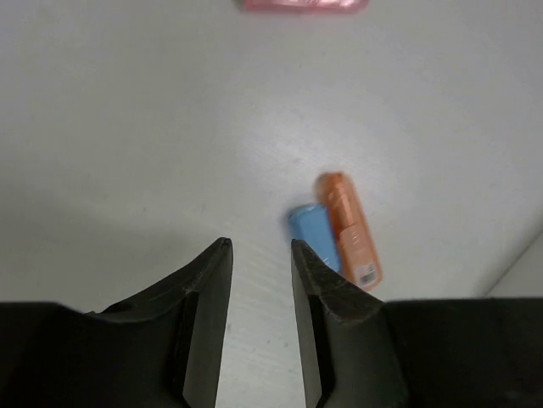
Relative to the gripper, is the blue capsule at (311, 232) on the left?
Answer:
Nope.
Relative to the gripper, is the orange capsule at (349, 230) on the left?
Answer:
Nope.
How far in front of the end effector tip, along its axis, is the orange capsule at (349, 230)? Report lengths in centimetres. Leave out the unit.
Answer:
4.4
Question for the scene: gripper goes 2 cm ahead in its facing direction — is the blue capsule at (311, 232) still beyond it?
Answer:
Yep.
